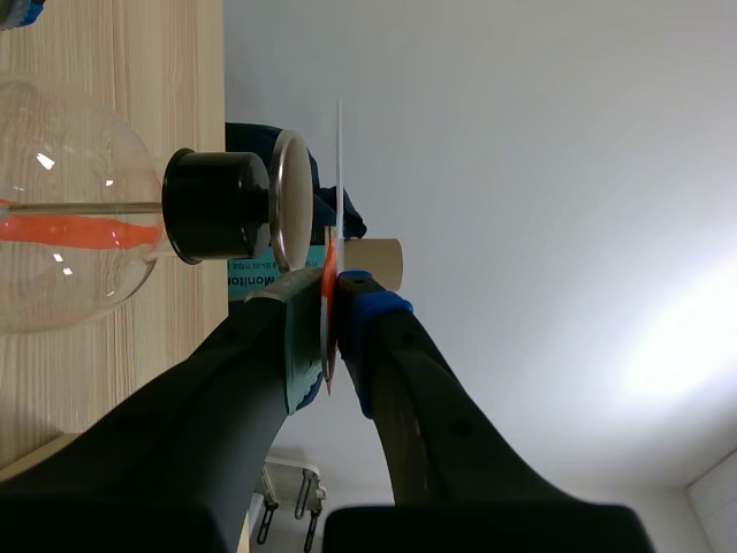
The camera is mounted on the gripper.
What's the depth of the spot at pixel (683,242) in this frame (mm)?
1148

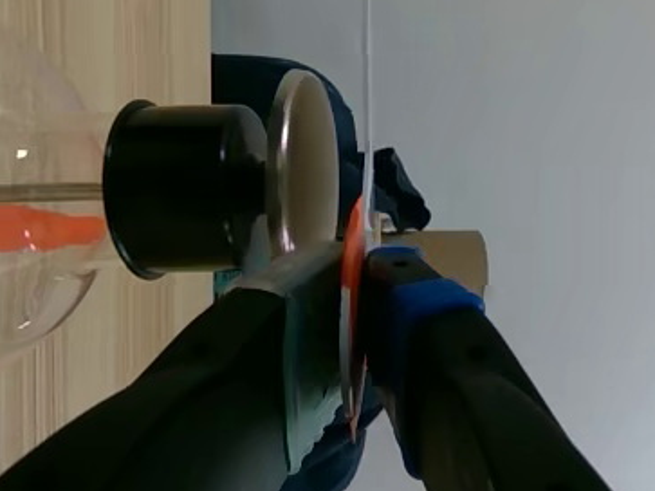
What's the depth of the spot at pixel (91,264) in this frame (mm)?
167

